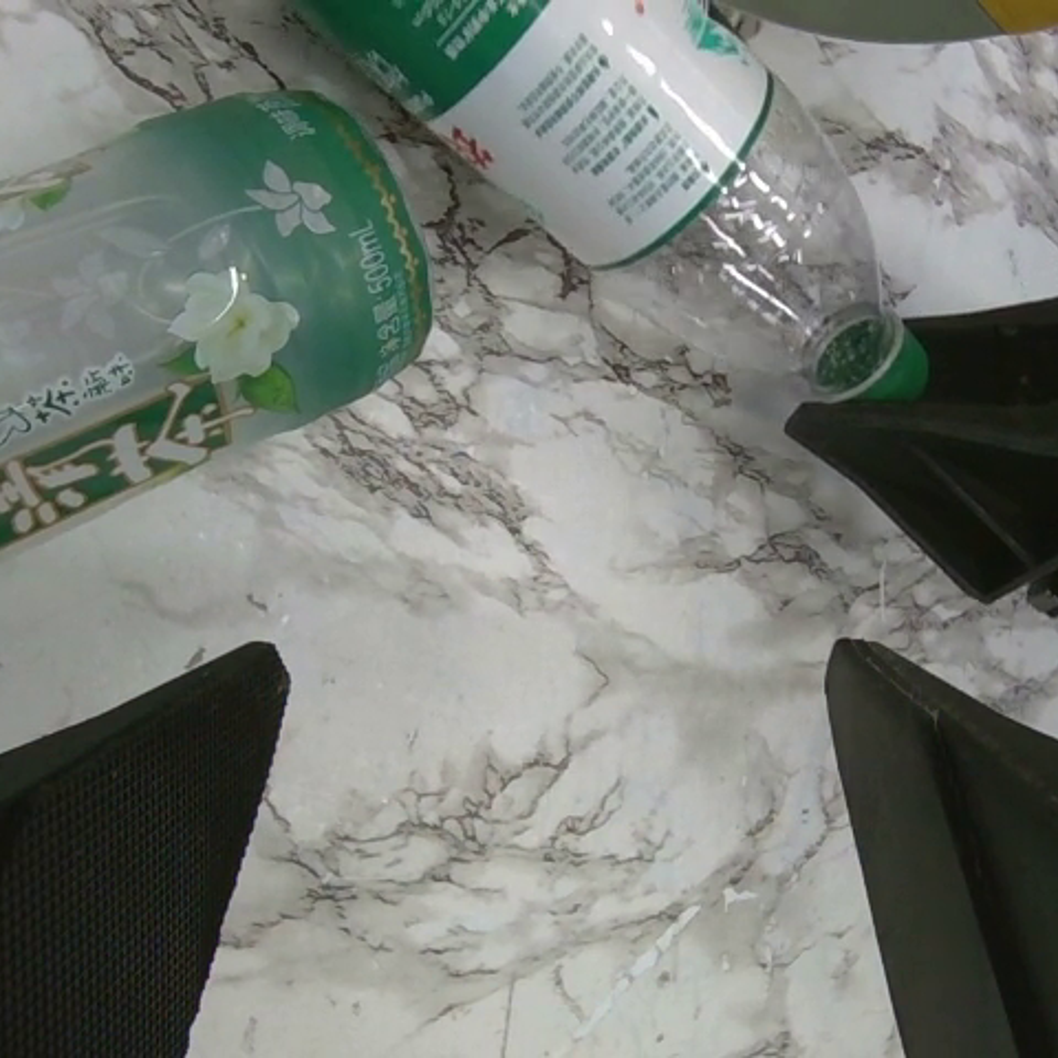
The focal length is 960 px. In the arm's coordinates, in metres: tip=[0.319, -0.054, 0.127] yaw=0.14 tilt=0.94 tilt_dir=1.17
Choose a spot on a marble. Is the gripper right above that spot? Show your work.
Marble: at (554, 880)
Going straight down, the gripper lands at: (297, 572)
Gap right in the picture ≈ 0.079 m
Gap up in the picture ≈ -0.107 m
Picture right, in the arm's axes = (cos(yaw), sin(yaw)) = (cos(0.14), sin(0.14)) = (0.990, 0.140)
Picture up, in the arm's axes = (-sin(yaw), cos(yaw)) = (-0.140, 0.990)
Move = gap right × picture right + gap up × picture up = 0.079 × (0.990, 0.140) + (-0.107) × (-0.140, 0.990) = (0.093, -0.095) m
Target = tip + move = (0.319, -0.054) + (0.093, -0.095) = (0.412, -0.149) m
Distance to move = √(0.093² + (-0.095)²) = 0.133 m
Lined up (within 0.02 m)? 0.133 ≥ 0.02, so no
